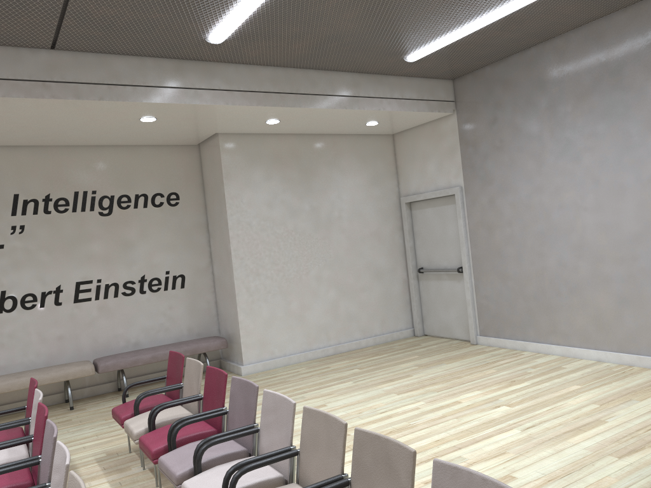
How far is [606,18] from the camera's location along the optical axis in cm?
637

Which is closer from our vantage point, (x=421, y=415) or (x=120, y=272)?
(x=421, y=415)

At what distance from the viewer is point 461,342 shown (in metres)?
8.82

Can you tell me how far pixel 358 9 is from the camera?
5446mm

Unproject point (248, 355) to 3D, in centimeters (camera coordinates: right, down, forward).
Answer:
(-112, 162, 821)

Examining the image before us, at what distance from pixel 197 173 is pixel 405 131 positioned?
3.51 meters

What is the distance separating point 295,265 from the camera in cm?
868

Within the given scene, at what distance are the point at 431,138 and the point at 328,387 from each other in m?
4.34

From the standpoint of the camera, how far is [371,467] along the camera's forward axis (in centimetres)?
264

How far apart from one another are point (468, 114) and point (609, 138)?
226 centimetres

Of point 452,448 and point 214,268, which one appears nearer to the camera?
point 452,448

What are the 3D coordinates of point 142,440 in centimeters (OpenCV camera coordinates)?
(-137, 147, 424)

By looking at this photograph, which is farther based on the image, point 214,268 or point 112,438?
point 214,268

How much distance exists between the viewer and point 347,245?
9.18m

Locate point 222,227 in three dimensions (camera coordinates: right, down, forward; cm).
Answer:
(-153, -26, 835)

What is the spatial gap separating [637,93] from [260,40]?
13.6ft

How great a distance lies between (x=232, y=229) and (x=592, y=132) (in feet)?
16.0

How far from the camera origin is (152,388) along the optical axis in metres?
7.91

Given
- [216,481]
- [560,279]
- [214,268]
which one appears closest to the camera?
[216,481]

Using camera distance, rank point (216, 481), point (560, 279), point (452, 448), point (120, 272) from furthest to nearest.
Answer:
point (120, 272) > point (560, 279) > point (452, 448) > point (216, 481)

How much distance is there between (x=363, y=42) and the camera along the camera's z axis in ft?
21.0

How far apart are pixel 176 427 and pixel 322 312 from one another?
5.04m

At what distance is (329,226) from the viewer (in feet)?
29.6
